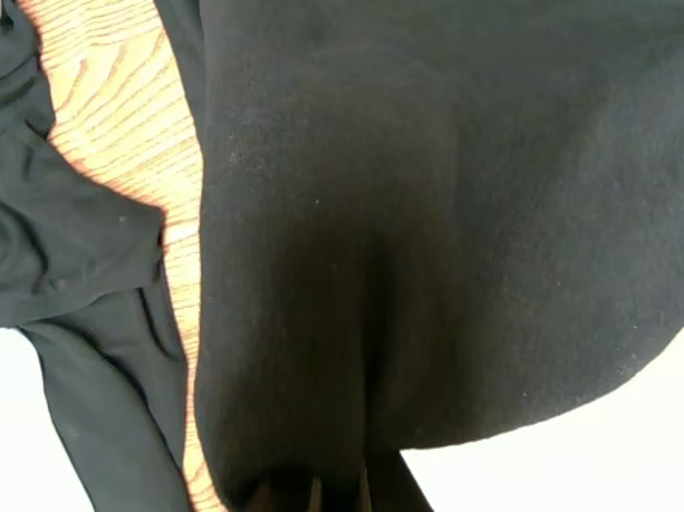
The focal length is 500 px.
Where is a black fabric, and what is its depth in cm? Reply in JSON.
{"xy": [67, 285], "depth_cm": 34.4}
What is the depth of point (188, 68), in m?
0.316
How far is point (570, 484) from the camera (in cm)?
33.2
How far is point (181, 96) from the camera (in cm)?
32.5
